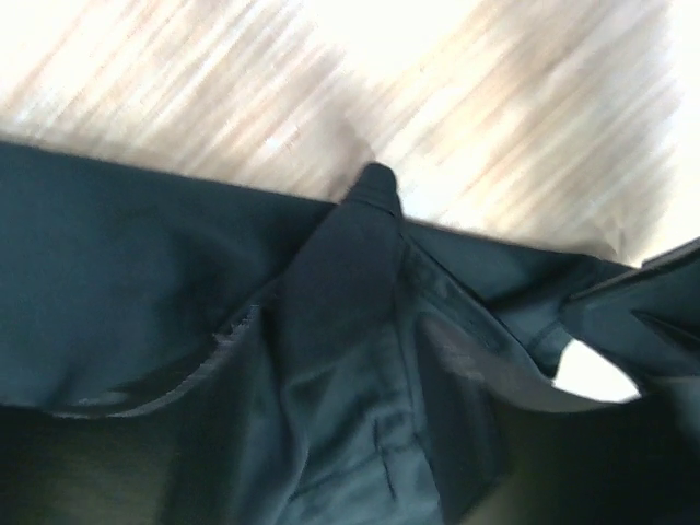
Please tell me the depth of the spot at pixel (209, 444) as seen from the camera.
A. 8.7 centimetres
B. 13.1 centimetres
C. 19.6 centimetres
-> A
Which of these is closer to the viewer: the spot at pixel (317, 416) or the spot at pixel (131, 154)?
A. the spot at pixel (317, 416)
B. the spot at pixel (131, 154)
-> B
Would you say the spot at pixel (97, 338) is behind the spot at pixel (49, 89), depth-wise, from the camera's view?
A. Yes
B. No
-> A
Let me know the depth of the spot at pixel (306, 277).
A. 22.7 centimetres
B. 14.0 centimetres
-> B
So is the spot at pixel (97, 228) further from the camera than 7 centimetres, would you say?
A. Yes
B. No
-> A
